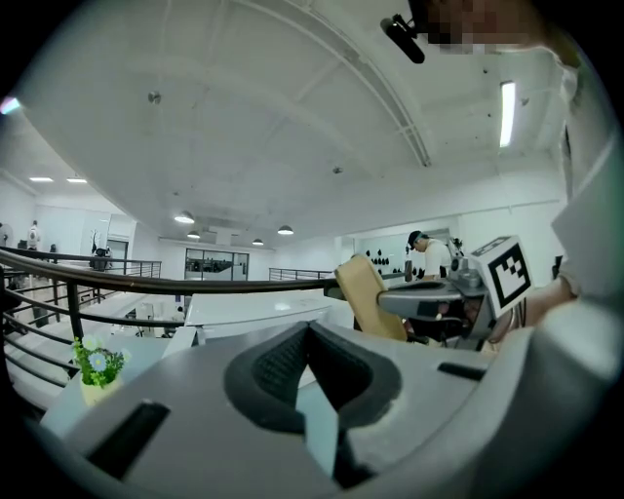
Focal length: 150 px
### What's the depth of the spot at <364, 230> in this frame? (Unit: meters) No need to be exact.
4.00 m

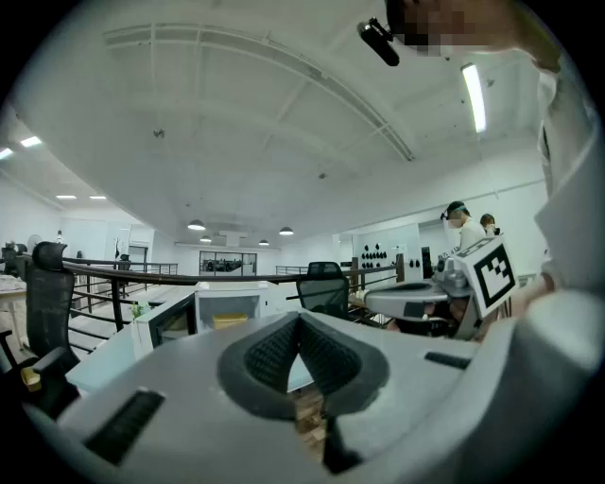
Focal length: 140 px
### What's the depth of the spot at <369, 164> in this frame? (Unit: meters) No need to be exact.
3.27 m

